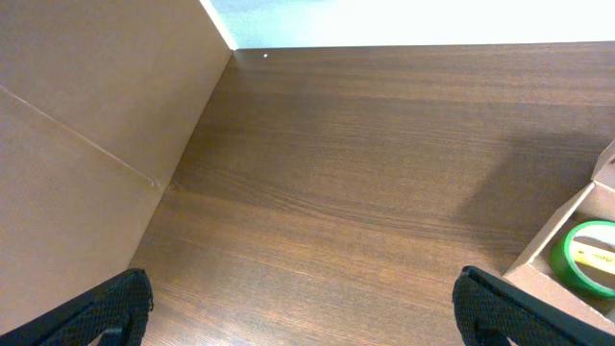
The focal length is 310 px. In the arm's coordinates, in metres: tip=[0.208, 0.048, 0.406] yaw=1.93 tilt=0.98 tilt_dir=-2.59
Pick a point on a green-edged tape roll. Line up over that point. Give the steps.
Green-edged tape roll: at (567, 270)
Going straight down, the gripper lands at: (385, 329)
Error right in the image ≈ 0.235 m
Error up in the image ≈ 0.065 m
Image right, in the arm's axes = (cos(yaw), sin(yaw)) = (cos(1.93), sin(1.93)) = (-0.352, 0.936)
Image up, in the arm's axes = (-sin(yaw), cos(yaw)) = (-0.936, -0.352)
Move = error right · image right + error up · image up = 0.235 · (-0.352, 0.936) + 0.065 · (-0.936, -0.352) = (-0.144, 0.197) m
New position = tip + move = (0.208, 0.048) + (-0.144, 0.197) = (0.064, 0.245) m
Length of the move = √((-0.144)² + 0.197²) = 0.244 m
Already lined up (within 0.02 m)? 0.244 ≥ 0.02, so no
